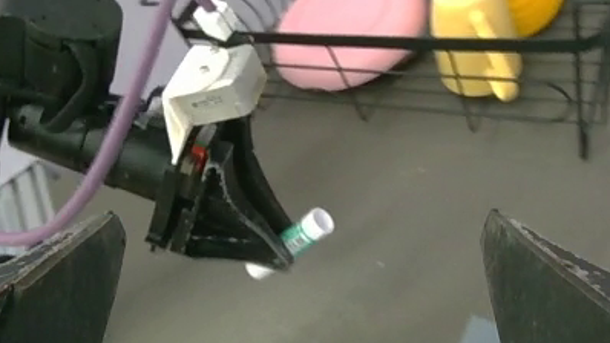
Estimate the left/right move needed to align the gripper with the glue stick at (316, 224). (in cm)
0.3 right
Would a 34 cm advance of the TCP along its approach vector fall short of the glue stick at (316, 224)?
no
